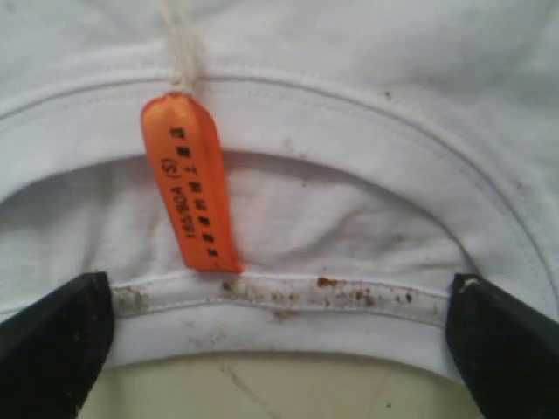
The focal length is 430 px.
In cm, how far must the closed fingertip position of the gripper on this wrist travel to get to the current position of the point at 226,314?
1.8

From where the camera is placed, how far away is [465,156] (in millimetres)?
111

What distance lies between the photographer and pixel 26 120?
4.34 inches

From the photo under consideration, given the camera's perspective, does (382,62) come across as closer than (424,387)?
Yes

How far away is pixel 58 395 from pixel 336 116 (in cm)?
9.0

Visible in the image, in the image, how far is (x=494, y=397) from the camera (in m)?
0.098

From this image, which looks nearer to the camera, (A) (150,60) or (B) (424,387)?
(A) (150,60)

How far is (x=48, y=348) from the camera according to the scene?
0.090 m

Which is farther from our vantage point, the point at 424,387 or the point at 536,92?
the point at 424,387

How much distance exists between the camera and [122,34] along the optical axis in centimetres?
10.5

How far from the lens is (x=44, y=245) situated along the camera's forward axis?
0.120 metres

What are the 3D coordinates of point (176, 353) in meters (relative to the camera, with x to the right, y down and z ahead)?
(-0.030, 0.049, 0.130)

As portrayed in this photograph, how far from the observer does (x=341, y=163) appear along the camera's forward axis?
0.110 metres

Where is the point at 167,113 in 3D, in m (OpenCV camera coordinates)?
(-0.024, -0.016, 0.092)

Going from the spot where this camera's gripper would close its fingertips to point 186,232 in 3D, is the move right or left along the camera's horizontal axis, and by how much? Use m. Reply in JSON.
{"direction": "left", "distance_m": 0.025}

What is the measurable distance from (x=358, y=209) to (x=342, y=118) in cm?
2.4

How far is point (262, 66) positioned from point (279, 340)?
78 mm

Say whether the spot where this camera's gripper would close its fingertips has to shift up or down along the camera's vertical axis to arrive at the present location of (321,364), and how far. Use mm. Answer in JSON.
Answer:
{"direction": "down", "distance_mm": 21}

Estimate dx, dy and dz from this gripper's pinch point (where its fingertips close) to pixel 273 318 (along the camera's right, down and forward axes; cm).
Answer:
(-0.3, 0.5, 0.5)

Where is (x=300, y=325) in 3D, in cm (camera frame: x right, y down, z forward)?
(0.7, 3.9, 12.5)

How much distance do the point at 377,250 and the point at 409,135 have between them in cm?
3.2

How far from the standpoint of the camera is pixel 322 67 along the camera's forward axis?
107mm

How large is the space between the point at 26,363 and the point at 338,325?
79mm

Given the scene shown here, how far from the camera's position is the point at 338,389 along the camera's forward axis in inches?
5.31

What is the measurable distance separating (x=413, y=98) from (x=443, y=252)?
0.044m
